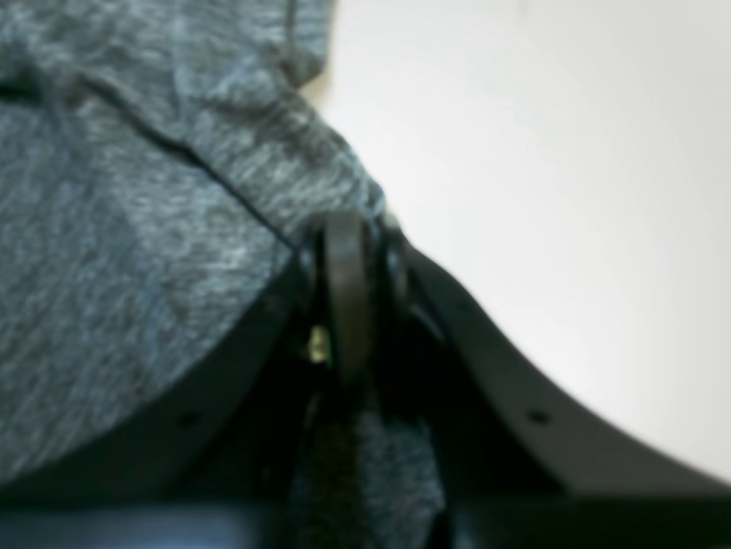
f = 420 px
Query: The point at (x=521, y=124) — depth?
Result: 125 mm
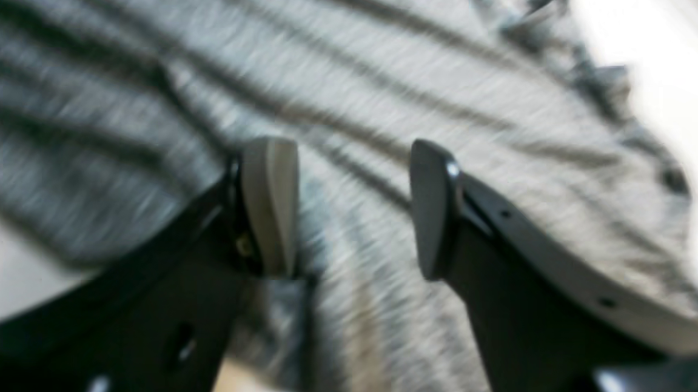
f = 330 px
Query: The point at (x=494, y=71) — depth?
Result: 245 mm
